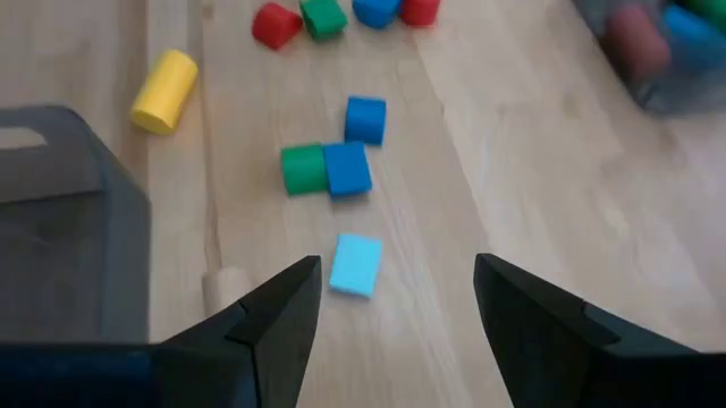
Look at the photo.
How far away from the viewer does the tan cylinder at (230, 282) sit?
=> Roughly 21.8 cm.
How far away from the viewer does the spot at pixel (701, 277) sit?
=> Roughly 26.1 cm.
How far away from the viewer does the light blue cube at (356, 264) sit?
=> Roughly 23.6 cm.
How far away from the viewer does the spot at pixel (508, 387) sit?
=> Roughly 8.7 cm.
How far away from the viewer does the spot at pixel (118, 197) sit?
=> Roughly 22.2 cm.
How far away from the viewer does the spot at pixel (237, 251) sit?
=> Roughly 25.3 cm.
